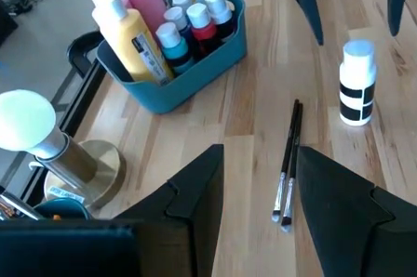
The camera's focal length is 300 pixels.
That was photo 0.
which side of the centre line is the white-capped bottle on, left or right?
right

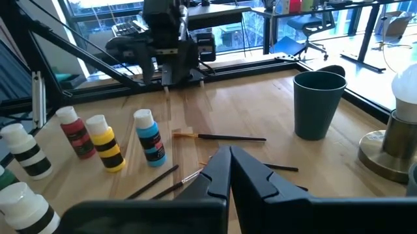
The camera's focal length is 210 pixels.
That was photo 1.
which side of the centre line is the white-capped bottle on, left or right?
left

